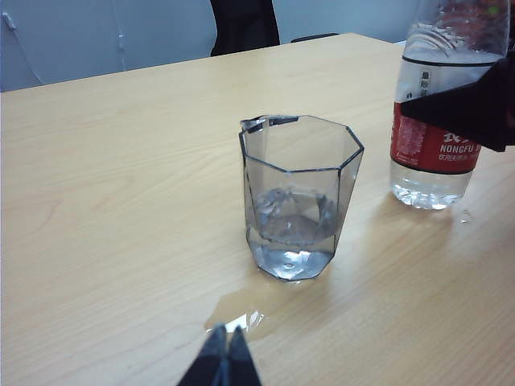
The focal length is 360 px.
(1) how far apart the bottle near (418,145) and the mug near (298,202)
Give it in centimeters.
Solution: 13.4 centimeters
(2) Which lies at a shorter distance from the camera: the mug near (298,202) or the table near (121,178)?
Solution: Going with the mug.
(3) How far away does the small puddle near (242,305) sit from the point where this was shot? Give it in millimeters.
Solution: It's about 255 millimeters away.
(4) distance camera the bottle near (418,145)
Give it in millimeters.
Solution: I'd estimate 299 millimeters.
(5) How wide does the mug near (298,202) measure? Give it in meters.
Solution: Best guess: 0.070 meters.
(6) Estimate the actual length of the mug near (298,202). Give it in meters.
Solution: I'd guess 0.121 meters.
